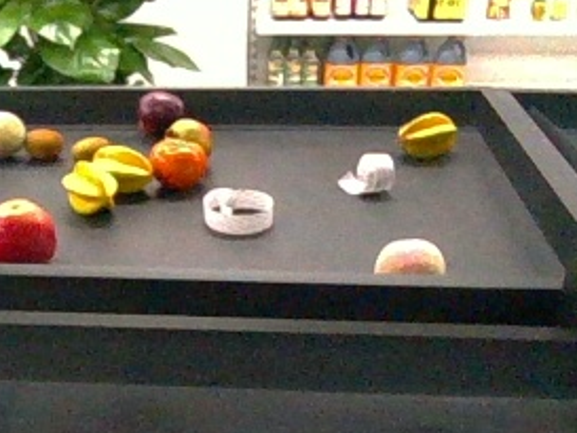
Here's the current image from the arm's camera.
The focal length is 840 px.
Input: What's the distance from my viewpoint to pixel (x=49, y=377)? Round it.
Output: 81cm or so.
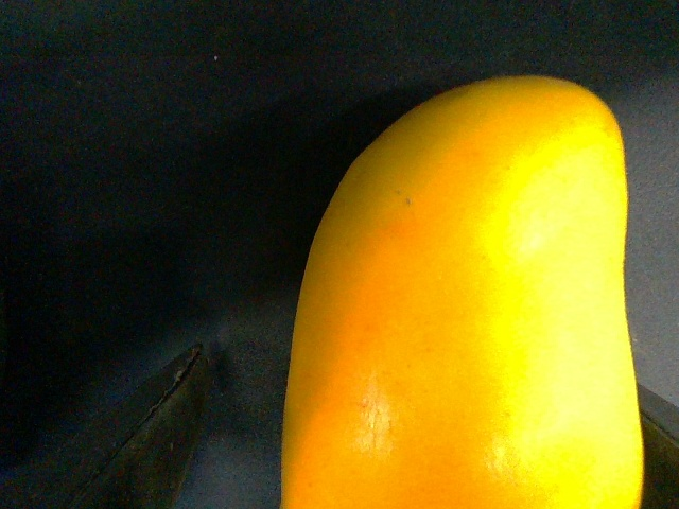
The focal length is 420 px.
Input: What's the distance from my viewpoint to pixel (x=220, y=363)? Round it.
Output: 11cm or so.
